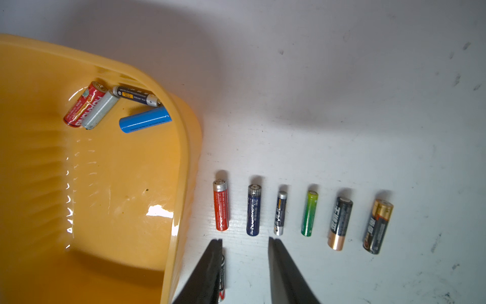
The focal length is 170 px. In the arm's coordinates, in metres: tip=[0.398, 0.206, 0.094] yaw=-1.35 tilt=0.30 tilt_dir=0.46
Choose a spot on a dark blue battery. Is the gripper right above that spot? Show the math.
Dark blue battery: pixel (254, 188)
Spot straight below the gripper: (248, 194)
Gap right in the image ≈ 0.005 m
Gap up in the image ≈ 0.005 m
Image right, in the arm's axes = (cos(yaw), sin(yaw)) = (cos(-1.35), sin(-1.35)) = (0.219, -0.976)
Image up, in the arm's axes = (-sin(yaw), cos(yaw)) = (0.976, 0.219)
Move = gap right · image right + gap up · image up = 0.005 · (0.219, -0.976) + 0.005 · (0.976, 0.219) = (0.006, -0.004) m
Goal = tip + move = (0.398, 0.206) + (0.006, -0.004) = (0.404, 0.202) m
Distance to move = √(0.006² + (-0.004)²) = 0.007 m
Lined up (within 0.02 m)? 0.007 < 0.02, so yes
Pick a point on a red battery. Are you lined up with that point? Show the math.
Red battery: pixel (95, 91)
Spot straight below the gripper: (248, 194)
Gap right in the image ≈ -0.139 m
Gap up in the image ≈ 0.089 m
Image right, in the arm's axes = (cos(yaw), sin(yaw)) = (cos(-1.35), sin(-1.35)) = (0.219, -0.976)
Image up, in the arm's axes = (-sin(yaw), cos(yaw)) = (0.976, 0.219)
Move = gap right · image right + gap up · image up = -0.139 · (0.219, -0.976) + 0.089 · (0.976, 0.219) = (0.056, 0.155) m
Goal = tip + move = (0.398, 0.206) + (0.056, 0.155) = (0.454, 0.361) m
Distance to move = √(0.056² + 0.155²) = 0.165 m
Lined up (within 0.02 m)? 0.165 ≥ 0.02, so no
